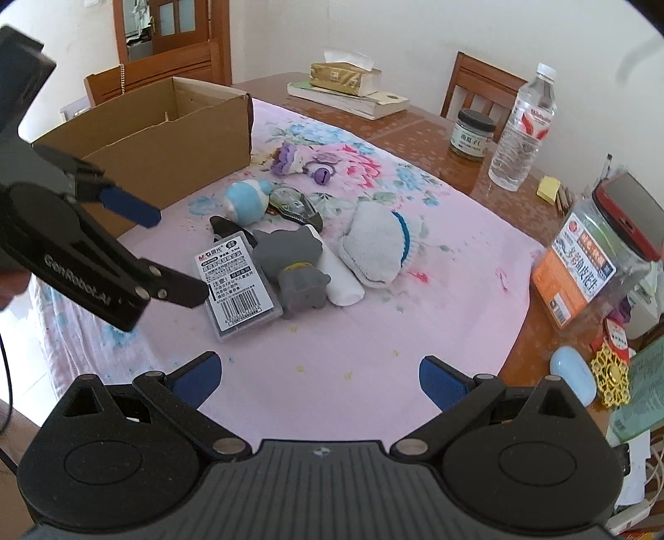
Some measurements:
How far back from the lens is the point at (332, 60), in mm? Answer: Around 569 millimeters
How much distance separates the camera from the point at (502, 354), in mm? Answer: Around 233 millimeters
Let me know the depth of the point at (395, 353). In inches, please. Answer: Around 9.1 inches
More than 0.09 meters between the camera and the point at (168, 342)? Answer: Yes
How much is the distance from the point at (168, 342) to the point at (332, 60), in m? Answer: Around 0.672 meters
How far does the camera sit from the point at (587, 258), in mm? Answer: Around 202 millimeters
